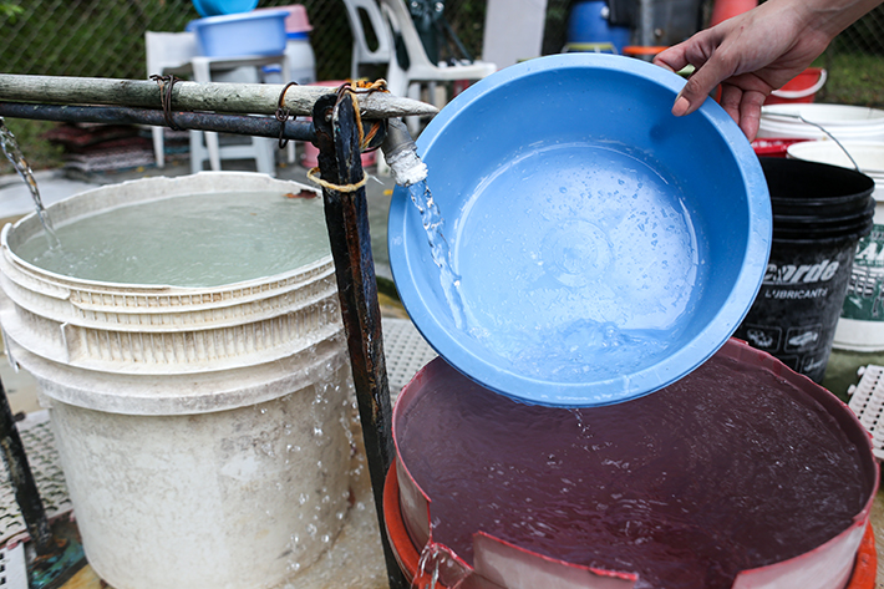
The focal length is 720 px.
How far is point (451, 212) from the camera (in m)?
0.879
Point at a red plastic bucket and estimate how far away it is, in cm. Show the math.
Pixel: (799, 87)
Opposite edges: (765, 103), (826, 74)
Span in the image = √((826 − 765)² + (103 − 74)²) = 68 px
True span ≈ 17.9 cm
Distance from the camera = focal length × true span / span in the image = 720 × 17.9 / 68 = 189.5 cm
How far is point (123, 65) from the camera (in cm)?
238.2
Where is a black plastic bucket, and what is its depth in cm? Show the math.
Pixel: (807, 260)
Opposite edges: (789, 365), (827, 166)
Span in the image = √((827 − 789)² + (365 − 166)²) = 203 px
True span ≈ 31.3 cm
Distance from the camera = focal length × true span / span in the image = 720 × 31.3 / 203 = 111.0 cm
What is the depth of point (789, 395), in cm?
84.2
